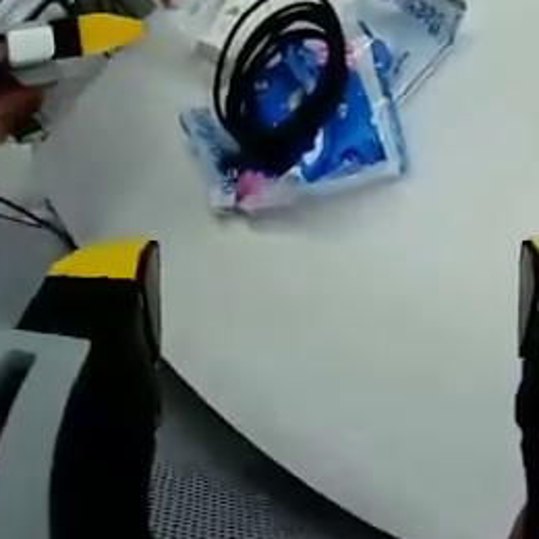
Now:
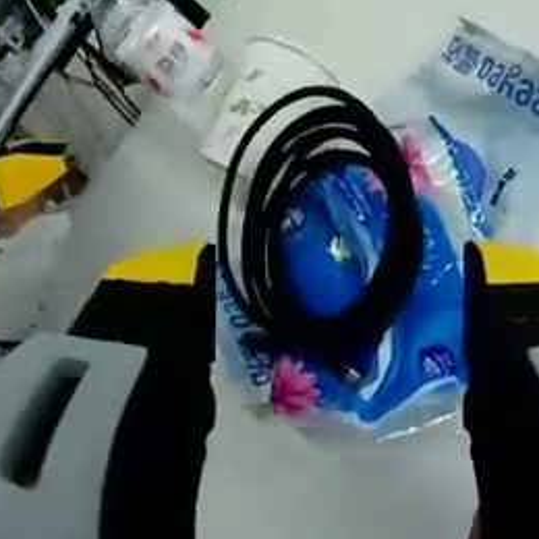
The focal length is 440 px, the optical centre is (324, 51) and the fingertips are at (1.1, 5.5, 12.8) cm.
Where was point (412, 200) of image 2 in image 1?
[344, 63]
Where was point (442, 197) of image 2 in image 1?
[363, 69]
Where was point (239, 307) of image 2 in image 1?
[219, 139]
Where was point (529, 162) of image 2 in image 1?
[419, 50]
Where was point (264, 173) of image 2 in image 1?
[250, 45]
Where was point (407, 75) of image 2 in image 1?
[347, 2]
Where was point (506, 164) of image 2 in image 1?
[404, 50]
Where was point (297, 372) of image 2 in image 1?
[256, 178]
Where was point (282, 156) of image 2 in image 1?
[262, 34]
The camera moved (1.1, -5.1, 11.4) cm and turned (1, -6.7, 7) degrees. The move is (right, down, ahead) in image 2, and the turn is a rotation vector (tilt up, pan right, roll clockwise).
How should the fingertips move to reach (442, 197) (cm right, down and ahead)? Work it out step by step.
Same point in image 1: (363, 69)
Lens distortion: too large to triangulate
Estimated depth ~ 17.2 cm
Right of the camera ~ 4.9 cm
Down from the camera ~ 6.1 cm
From the fingertips = (right, down, depth) - fingertips = (4.9, 6.1, 17.2) - (1.1, 5.5, 12.8) = (3.8, 0.6, 4.4) cm
Between the fingers? no
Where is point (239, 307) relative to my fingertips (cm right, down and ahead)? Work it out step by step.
Same point in image 1: (219, 139)
Lens distortion: too large to triangulate
Estimated depth ~ 18.3 cm
Right of the camera ~ -4.1 cm
Down from the camera ~ 12.4 cm
From the fingertips = (right, down, depth) - fingertips = (-4.1, 12.4, 18.3) - (1.1, 5.5, 12.8) = (-5.2, 6.9, 5.5) cm
Between the fingers? no
